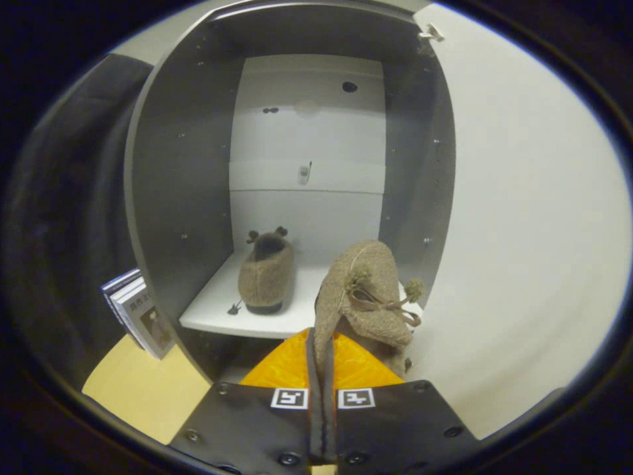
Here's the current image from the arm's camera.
- dist the surface at 243,109 to the surface at 411,206: 43.4 cm.
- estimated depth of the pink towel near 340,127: Can't see any pink towel.
- est. distance the surface at 279,307 to the shelf near 228,295: 8.8 cm.
- depth of the surface at 388,239: 43.0 cm.
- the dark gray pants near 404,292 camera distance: Not in frame.
